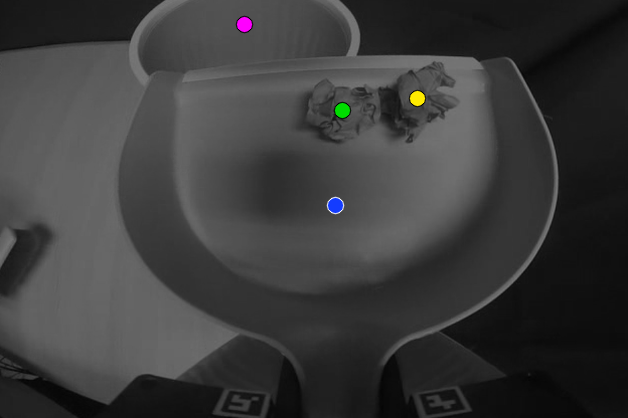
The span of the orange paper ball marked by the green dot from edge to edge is 4.0 centimeters.
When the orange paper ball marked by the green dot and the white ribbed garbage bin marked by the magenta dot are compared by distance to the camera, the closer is the orange paper ball.
